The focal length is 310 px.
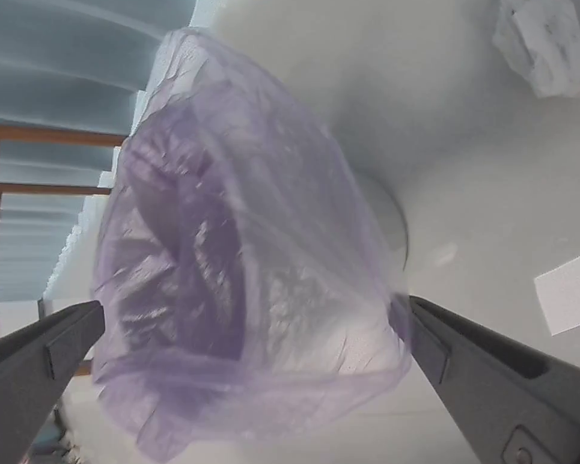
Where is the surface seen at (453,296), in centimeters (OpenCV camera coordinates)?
(16.4, 6.9, 30.5)

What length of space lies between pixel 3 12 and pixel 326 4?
63.9cm

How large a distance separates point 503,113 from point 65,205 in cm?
149.0

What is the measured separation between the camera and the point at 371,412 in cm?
37.1

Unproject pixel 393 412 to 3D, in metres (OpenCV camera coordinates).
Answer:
(0.123, 0.215, 0.352)

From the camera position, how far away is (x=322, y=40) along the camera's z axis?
0.38m

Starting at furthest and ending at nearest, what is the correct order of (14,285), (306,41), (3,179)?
(14,285)
(3,179)
(306,41)

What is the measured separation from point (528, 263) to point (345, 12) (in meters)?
0.36

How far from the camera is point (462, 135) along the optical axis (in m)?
0.28

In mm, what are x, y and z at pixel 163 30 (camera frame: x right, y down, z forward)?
(-259, -405, 515)

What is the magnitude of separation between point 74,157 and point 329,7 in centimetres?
87.0

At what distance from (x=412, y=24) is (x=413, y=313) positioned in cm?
34.1

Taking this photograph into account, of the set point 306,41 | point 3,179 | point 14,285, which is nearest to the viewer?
point 306,41

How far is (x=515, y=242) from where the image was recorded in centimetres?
26.1

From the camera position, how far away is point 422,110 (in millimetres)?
304

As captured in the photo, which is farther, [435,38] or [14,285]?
[14,285]

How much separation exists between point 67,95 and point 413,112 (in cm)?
80.2

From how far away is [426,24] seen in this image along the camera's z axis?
0.28 meters

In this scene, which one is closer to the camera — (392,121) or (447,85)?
(447,85)

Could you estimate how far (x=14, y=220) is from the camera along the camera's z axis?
110.5 centimetres

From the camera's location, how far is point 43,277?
216.0 centimetres

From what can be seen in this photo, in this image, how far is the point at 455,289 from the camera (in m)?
0.30

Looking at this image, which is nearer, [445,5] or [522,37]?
[522,37]
